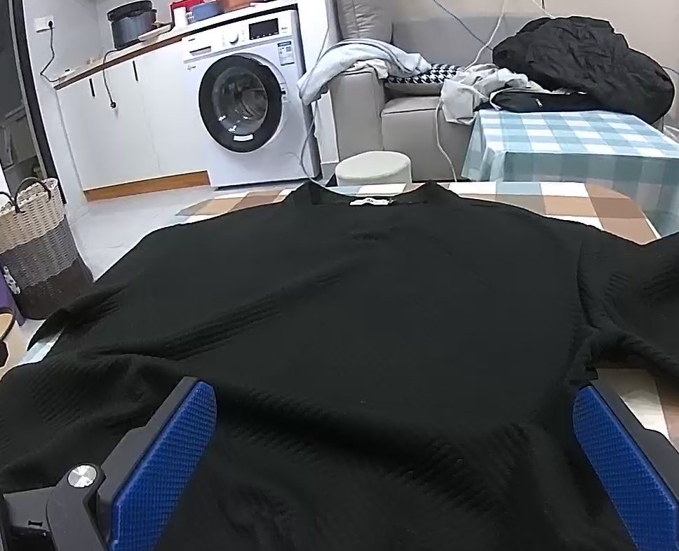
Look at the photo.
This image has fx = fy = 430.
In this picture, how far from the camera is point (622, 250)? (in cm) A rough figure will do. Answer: 36 centimetres
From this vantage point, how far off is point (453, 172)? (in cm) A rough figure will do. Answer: 171 centimetres
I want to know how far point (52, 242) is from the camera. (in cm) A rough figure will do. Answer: 134 centimetres
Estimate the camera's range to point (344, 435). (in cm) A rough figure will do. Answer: 25 centimetres
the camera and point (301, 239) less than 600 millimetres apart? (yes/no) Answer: yes
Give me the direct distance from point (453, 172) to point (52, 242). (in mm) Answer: 1620 millimetres
